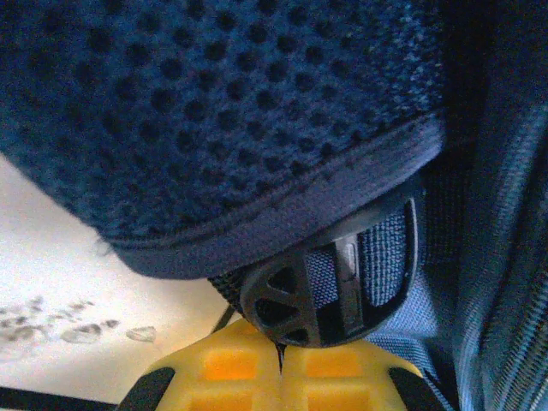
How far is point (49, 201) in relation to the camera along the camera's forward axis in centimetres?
6.1

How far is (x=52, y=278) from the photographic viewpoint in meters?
0.064

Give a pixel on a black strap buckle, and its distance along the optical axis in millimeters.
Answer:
(334, 287), 63 millimeters

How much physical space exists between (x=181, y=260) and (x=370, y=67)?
45 millimetres

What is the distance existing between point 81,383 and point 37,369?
10mm

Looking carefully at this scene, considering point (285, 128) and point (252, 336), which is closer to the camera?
point (285, 128)

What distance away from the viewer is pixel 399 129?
56 millimetres

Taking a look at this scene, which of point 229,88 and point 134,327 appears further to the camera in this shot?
point 134,327

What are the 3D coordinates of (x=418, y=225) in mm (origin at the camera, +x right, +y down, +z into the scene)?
(27, 3, 63)

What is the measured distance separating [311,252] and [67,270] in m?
0.047

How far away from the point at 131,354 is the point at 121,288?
0.018 m

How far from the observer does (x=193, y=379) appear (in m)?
0.060

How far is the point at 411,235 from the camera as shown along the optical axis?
0.207ft

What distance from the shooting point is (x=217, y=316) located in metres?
0.093

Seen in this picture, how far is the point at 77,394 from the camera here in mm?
72

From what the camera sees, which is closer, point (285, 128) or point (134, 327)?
point (285, 128)

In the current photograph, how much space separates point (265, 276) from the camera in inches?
2.40

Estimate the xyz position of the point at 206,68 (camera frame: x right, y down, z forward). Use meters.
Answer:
(-0.010, -0.021, 0.051)
